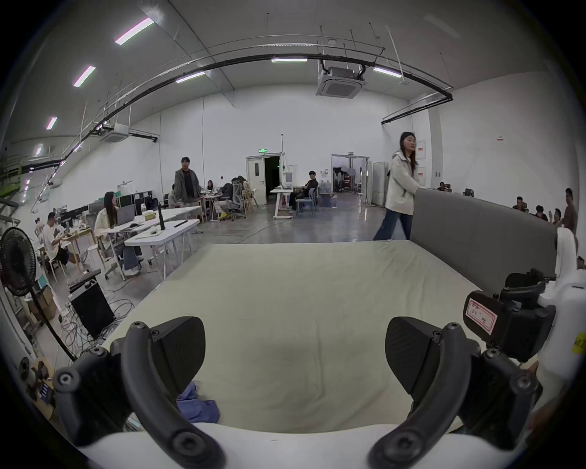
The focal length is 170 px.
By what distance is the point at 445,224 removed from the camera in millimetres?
984

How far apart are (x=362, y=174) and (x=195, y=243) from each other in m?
7.23

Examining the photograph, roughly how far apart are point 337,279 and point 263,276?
0.42 metres

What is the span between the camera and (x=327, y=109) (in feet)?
19.65

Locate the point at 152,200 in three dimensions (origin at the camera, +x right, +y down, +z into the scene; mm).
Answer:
(-7098, -1737, 6769)

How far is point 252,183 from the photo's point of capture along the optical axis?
273.22 inches

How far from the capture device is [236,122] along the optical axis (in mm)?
6056

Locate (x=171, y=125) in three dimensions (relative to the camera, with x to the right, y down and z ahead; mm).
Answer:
(-5769, -5165, 5798)

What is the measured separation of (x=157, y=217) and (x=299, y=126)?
6496 mm

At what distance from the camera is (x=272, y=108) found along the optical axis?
5.93 meters

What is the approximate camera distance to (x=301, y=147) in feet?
21.43

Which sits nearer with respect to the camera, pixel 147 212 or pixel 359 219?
pixel 147 212

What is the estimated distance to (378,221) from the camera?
170.30 inches

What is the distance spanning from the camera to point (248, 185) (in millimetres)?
5854

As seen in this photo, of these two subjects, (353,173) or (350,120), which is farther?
(353,173)

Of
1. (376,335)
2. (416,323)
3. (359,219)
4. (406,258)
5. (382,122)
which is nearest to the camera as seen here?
(416,323)

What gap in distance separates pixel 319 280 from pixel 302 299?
19.0 centimetres

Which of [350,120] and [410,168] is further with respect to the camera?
[350,120]

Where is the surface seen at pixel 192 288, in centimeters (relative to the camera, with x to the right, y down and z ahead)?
(-57.4, 30.6, 85.5)

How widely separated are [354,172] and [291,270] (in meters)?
7.85

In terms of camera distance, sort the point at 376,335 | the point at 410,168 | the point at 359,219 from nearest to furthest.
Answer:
1. the point at 376,335
2. the point at 410,168
3. the point at 359,219

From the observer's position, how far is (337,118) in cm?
611.9

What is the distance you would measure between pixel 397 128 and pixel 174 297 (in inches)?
368.30
